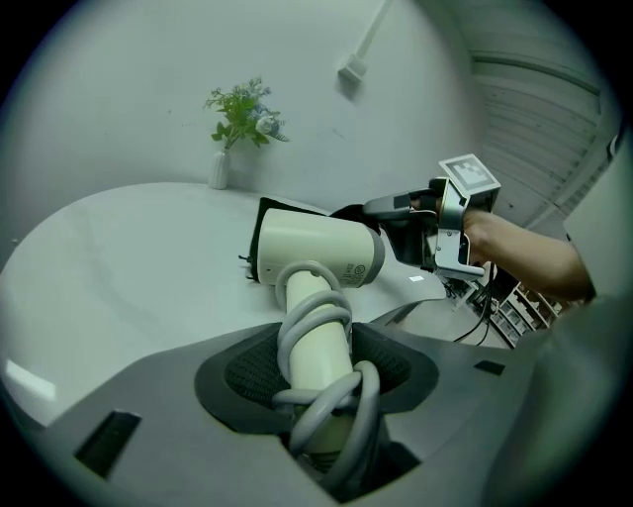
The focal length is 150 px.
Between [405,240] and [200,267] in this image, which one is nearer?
[200,267]

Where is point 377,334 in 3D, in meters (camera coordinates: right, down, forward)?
(0.034, 0.045, 0.074)

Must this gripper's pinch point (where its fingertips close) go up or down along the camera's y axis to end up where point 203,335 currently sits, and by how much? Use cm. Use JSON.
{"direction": "down", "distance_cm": 2.5}

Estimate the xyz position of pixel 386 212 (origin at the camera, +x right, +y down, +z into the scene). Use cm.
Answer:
(10.0, -5.8, 19.8)

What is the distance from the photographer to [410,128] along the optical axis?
606mm

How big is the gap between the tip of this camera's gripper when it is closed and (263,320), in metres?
0.083

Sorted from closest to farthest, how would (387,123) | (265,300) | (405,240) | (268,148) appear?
(265,300) < (405,240) < (268,148) < (387,123)

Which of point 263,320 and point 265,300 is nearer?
point 263,320

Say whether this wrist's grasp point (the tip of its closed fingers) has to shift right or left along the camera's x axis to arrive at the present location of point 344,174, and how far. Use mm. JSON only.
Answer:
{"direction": "right", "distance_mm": 123}

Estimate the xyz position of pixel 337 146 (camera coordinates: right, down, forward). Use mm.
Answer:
(89, -445, 541)

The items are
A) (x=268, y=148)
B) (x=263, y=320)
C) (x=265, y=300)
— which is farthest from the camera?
(x=268, y=148)

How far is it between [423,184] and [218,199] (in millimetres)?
1270

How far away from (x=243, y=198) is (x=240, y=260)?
0.291 metres

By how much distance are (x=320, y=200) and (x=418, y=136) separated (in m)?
0.755

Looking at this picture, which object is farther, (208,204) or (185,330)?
(208,204)

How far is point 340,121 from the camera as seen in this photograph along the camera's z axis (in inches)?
18.89

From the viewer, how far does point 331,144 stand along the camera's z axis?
20.76 inches

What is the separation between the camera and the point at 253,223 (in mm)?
318

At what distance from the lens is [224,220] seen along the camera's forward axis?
28.2 centimetres

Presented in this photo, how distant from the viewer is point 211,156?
0.374m

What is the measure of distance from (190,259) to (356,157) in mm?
721

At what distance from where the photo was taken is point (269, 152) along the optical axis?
0.456m

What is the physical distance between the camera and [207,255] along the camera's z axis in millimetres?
191

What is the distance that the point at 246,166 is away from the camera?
453 mm

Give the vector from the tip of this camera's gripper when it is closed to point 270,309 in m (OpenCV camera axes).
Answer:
(-0.063, 0.015, 0.059)

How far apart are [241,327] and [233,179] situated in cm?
51.2

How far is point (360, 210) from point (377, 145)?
63.0 cm
